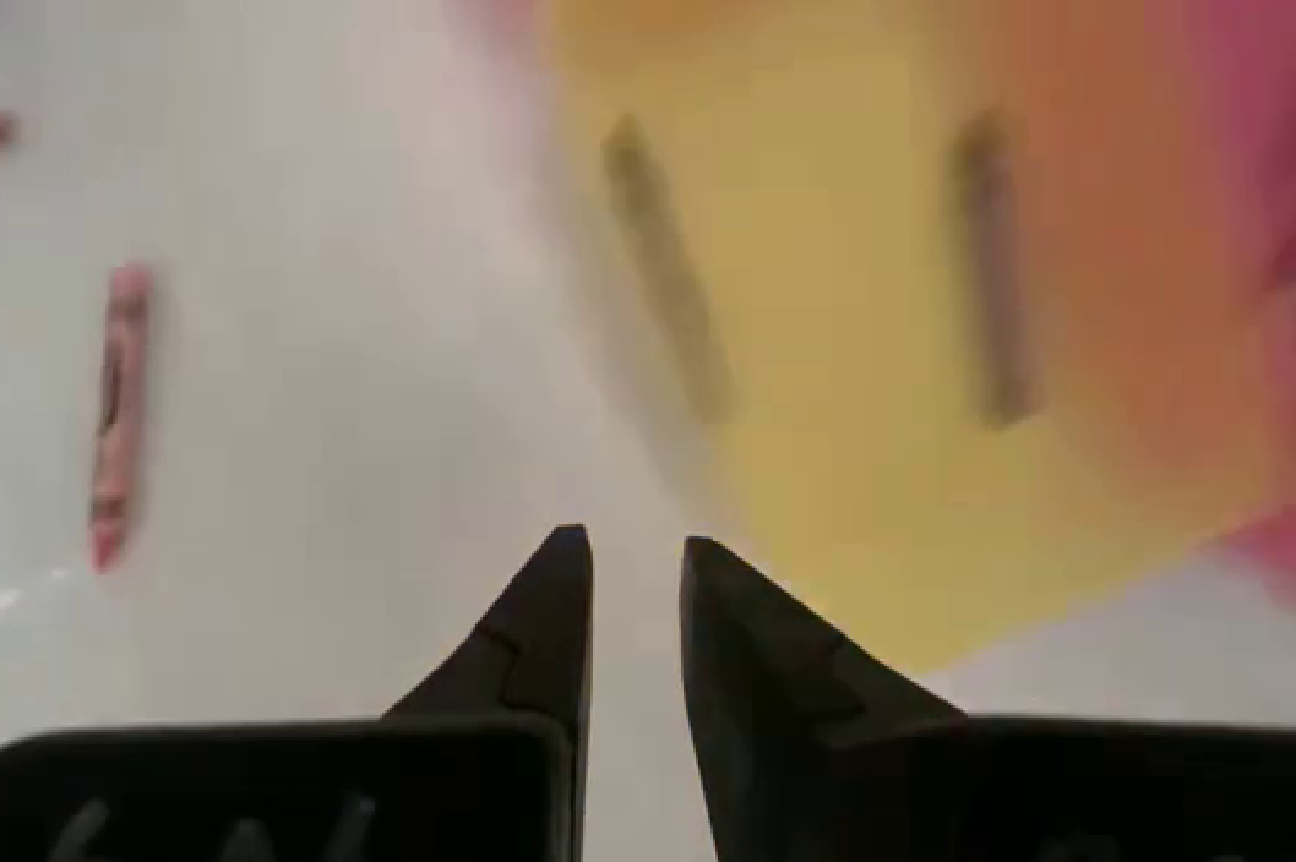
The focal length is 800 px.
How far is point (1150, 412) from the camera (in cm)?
28.1
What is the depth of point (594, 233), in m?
0.275
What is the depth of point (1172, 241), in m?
0.277
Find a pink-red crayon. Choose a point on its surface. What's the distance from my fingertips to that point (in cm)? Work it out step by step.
Where the fingertips would meet: pixel (635, 572), depth ~ 10.9 cm
Pink-red crayon: pixel (133, 275), depth ~ 27.2 cm
Ahead = object depth - fingertip depth = 27.2 - 10.9 = 16.3 cm
Right of the fingertips ~ -15.6 cm
Down from the fingertips ~ -7.4 cm
Distance = sqrt(ahead**2 + right**2 + down**2) = sqrt(16.3**2 + (-15.6)**2 + (-7.4)**2) = 23.7 cm
